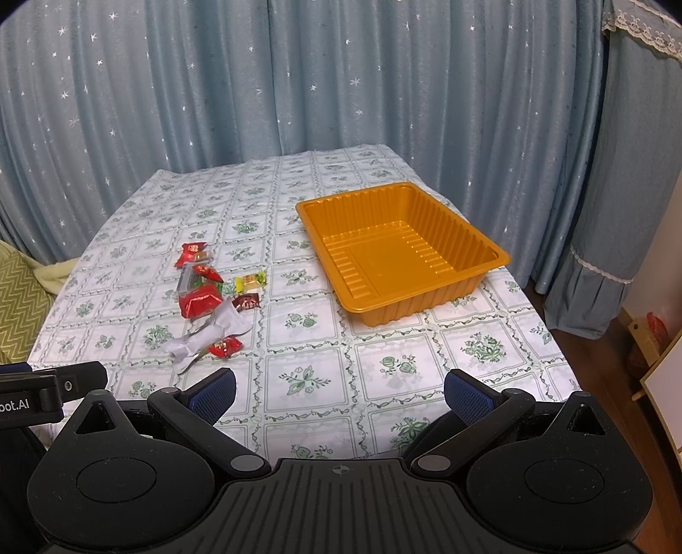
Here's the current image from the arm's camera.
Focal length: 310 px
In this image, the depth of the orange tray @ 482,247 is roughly 15.3 inches.
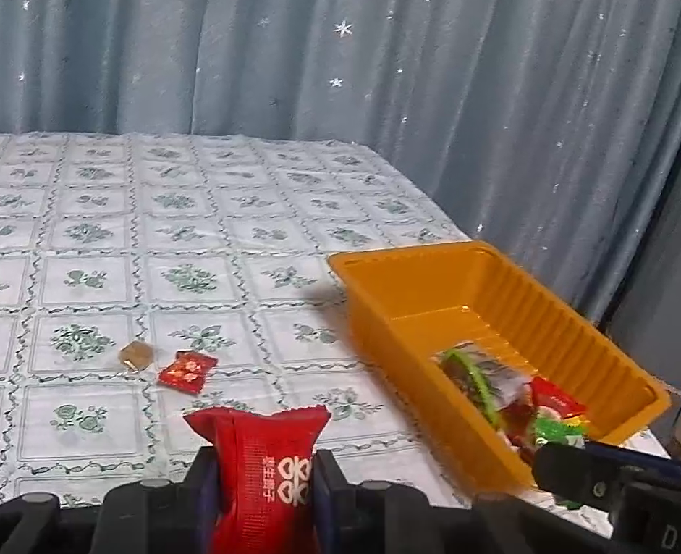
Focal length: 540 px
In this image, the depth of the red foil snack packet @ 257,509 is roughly 5.0 inches.
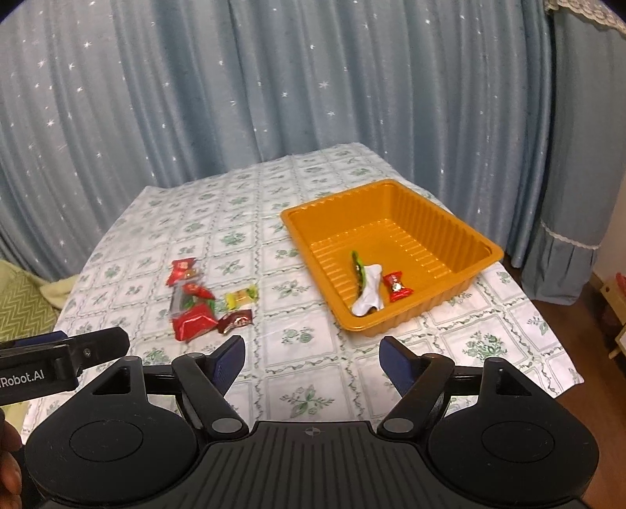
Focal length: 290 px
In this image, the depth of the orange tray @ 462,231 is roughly 13.8 inches.
